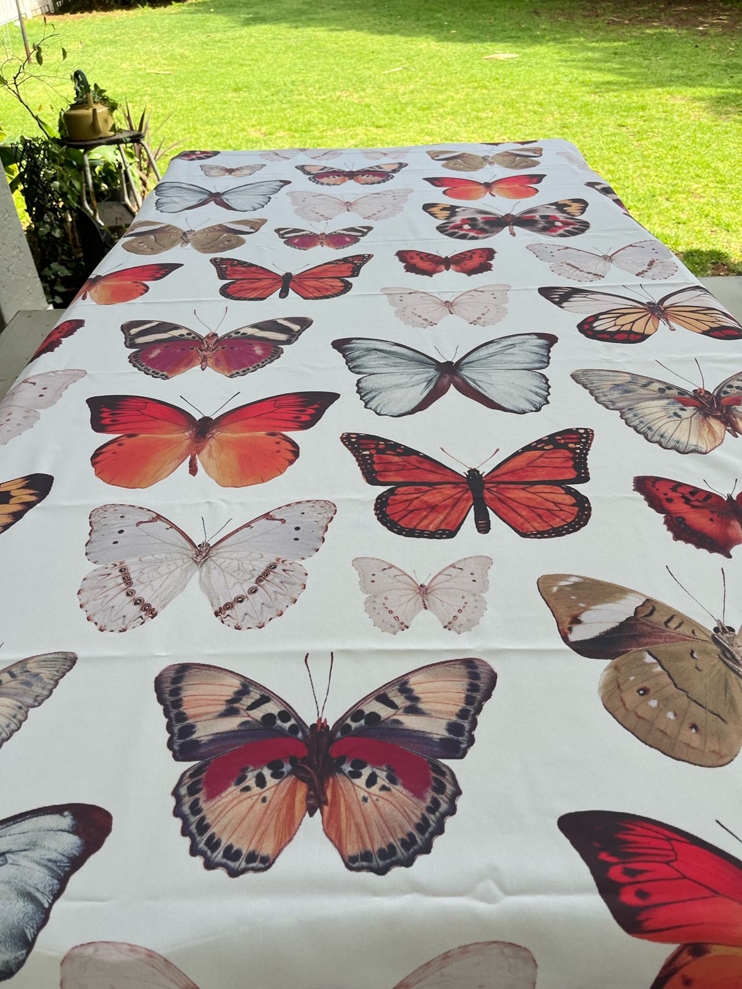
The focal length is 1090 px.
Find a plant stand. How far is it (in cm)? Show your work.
Position in the image: (123, 170)
Endpoints: (96, 222), (125, 131)
Apparent size = sqrt((125 - 96)^2 + (222 - 131)^2) = 96 px
Real size ≈ 26.0 cm
Depth = focal length * real size / apparent size = 1090 * 26.0 / 96 = 295.2 cm
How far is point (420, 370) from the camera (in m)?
1.373
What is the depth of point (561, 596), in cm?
102.6
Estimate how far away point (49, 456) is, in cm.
123.6
